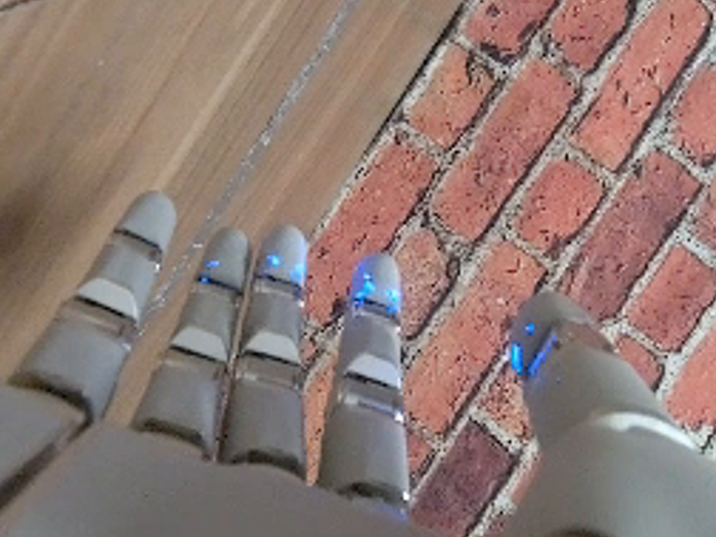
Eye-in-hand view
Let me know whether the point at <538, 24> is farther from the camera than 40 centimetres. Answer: Yes
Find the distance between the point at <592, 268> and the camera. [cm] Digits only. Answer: 60.3
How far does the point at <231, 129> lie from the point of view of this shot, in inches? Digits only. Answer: 11.9
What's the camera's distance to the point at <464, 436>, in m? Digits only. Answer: 0.582
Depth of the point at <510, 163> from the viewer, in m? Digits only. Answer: 0.614
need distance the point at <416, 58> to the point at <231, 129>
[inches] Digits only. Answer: 12.9
